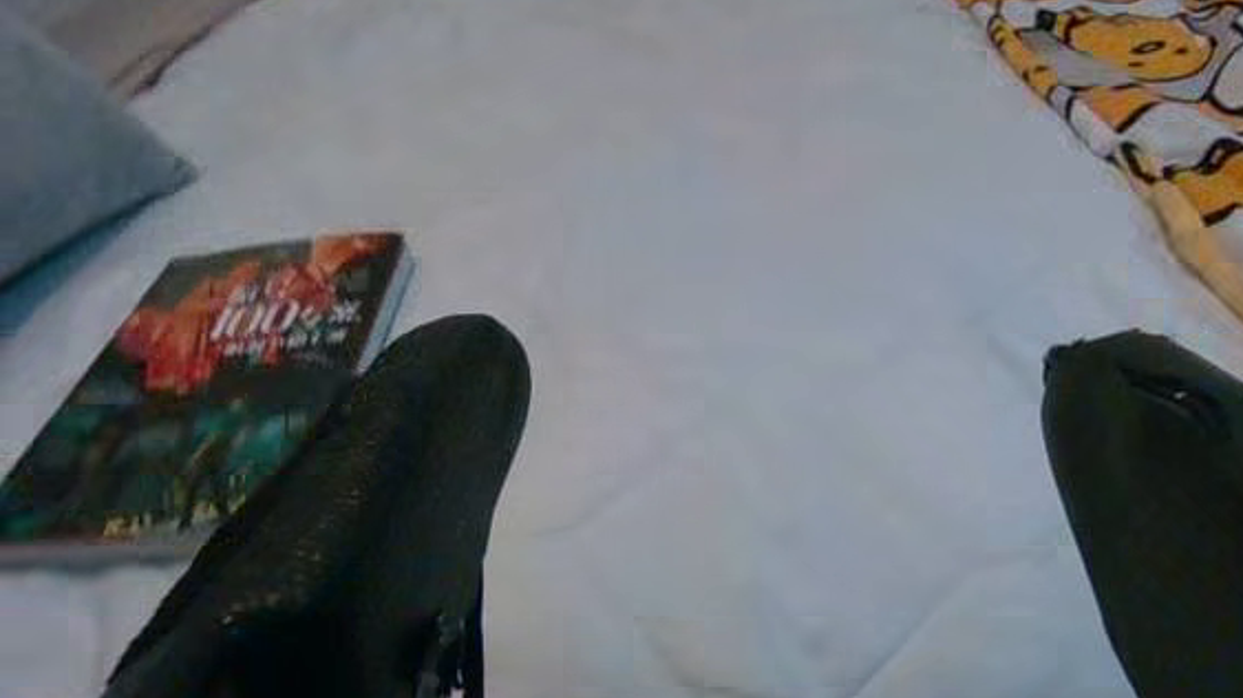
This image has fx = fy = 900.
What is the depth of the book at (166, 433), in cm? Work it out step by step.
Real size ≈ 20.7 cm
Endpoints: (63, 555), (336, 234)
Size in the image = √((336 − 63)² + (555 − 234)²) = 421 px
Distance = focal length × real size / size in the image = 900 × 20.7 / 421 = 44.3 cm
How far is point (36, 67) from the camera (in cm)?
51.9
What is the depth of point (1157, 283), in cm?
45.7
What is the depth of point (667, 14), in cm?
80.7
